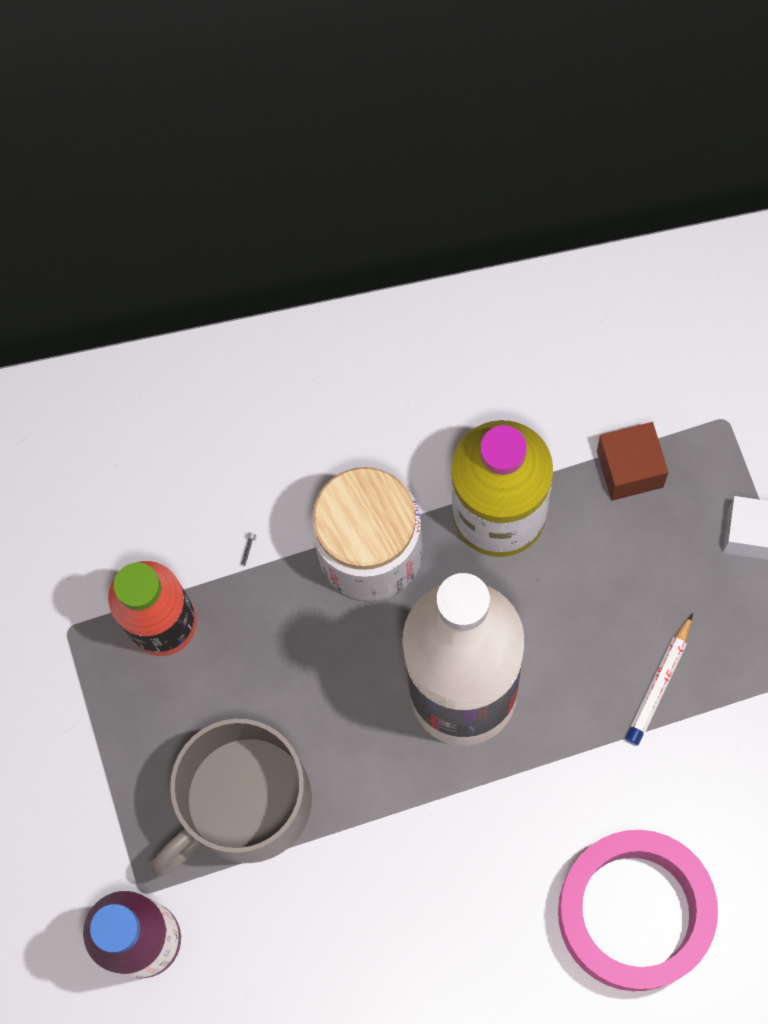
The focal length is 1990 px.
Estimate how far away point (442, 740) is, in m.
1.407
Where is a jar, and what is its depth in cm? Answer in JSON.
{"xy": [367, 533], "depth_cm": 134.9}
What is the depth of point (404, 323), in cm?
149.7
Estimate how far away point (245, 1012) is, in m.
1.368
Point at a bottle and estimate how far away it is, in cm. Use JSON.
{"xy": [463, 660], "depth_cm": 119.7}
